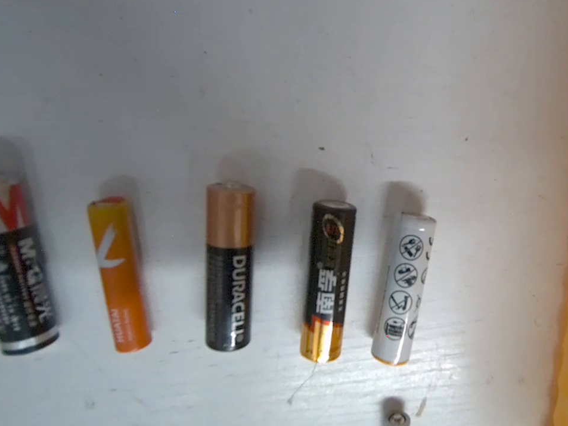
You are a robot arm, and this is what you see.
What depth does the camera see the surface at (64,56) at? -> Looks like 5.2 in.
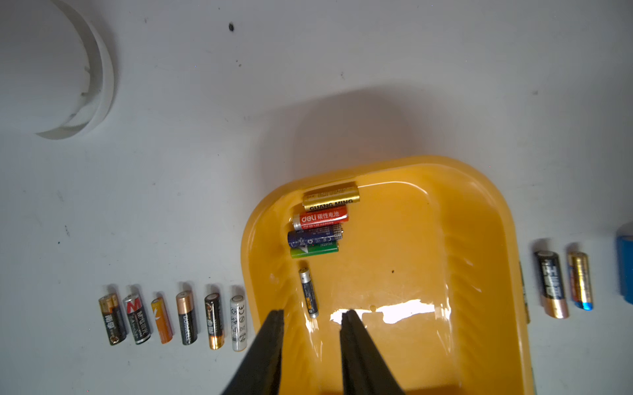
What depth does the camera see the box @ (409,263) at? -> Looks like 7.7 in.
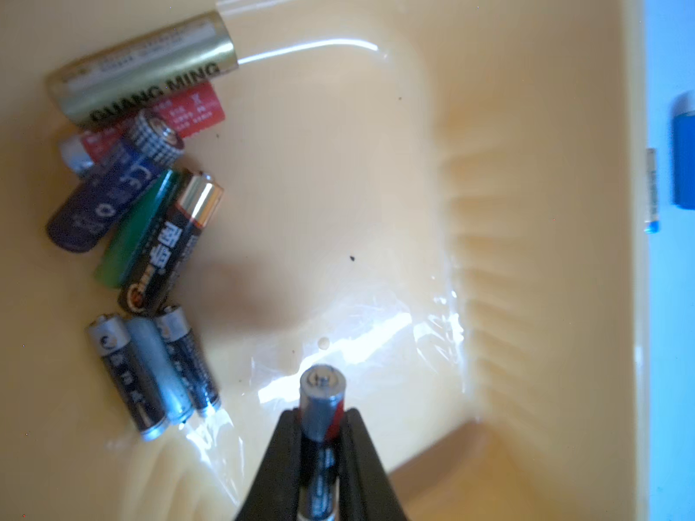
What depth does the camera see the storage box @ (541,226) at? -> Looks like 4.1 in.
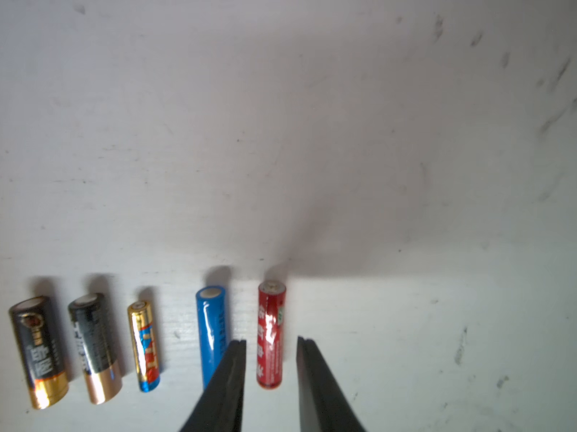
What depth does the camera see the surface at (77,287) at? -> Looks like 4.3 in.
